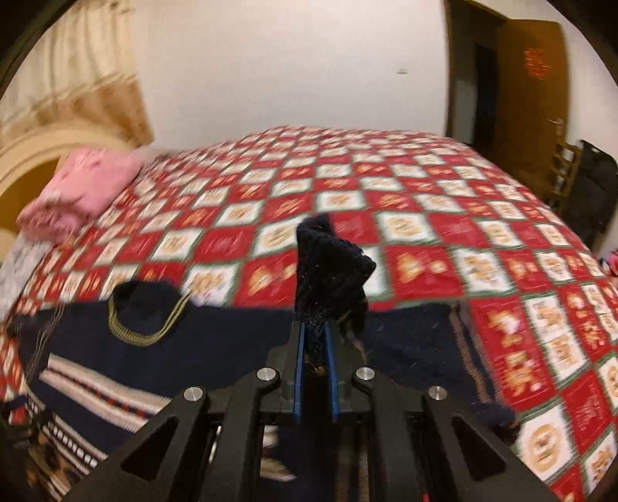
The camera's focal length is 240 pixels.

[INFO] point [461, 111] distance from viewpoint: 262.5 centimetres
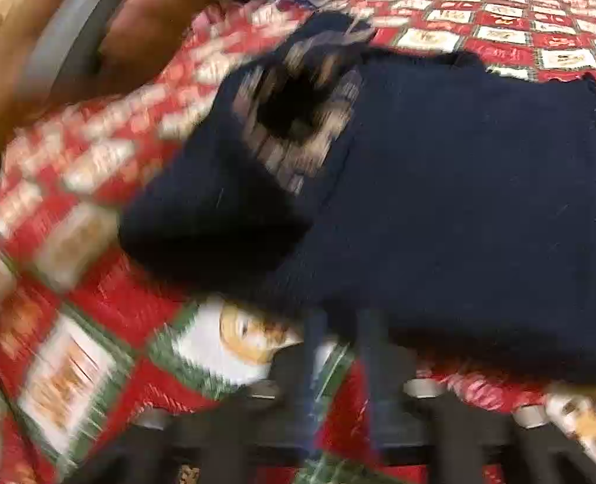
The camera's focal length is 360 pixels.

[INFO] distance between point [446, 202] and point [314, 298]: 8.8 centimetres
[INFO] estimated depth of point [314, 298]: 16.1 centimetres
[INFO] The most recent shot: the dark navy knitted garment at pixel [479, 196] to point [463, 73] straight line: 16.6 centimetres
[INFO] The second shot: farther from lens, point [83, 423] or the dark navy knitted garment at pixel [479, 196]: the dark navy knitted garment at pixel [479, 196]
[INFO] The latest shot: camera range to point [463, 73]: 27.5 centimetres
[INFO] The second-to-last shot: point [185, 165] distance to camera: 80.1 centimetres
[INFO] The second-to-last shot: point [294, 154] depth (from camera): 70.8 centimetres
